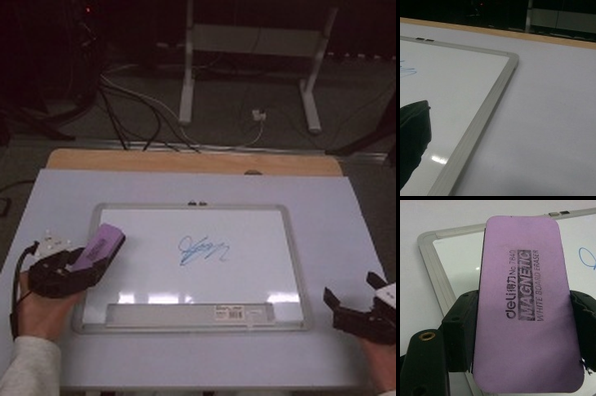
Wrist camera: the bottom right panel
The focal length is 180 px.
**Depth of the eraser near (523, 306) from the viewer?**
The camera is 3.6 in from the eraser near (523, 306).

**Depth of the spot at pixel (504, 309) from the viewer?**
The camera is 3.5 in from the spot at pixel (504, 309).

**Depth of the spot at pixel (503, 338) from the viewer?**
The camera is 3.3 in from the spot at pixel (503, 338).

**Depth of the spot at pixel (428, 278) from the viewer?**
The camera is 8.0 in from the spot at pixel (428, 278).

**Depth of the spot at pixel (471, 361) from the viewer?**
The camera is 3.3 in from the spot at pixel (471, 361).

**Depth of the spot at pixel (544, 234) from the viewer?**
The camera is 4.7 in from the spot at pixel (544, 234).

